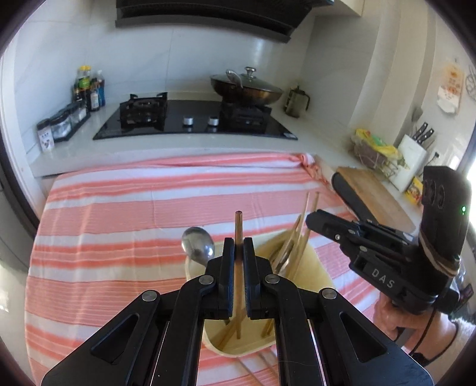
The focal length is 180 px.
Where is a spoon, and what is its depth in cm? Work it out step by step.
Position in the image: (198, 248)
Opposite edges: (187, 256), (209, 234)
Size in pixels = √((209 - 187)² + (256 - 234)²) = 31 px
True size ≈ 3.5 cm
Depth = focal length · true size / size in pixels = 180 · 3.5 / 31 = 20.3 cm
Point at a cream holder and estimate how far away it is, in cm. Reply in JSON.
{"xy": [315, 267], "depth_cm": 20.8}
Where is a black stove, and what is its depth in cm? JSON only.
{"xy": [193, 122], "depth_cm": 60.1}
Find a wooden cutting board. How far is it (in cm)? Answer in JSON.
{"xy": [372, 193], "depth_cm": 47.3}
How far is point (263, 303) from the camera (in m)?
0.068
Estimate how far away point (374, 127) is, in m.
0.700
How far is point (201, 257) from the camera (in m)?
0.190
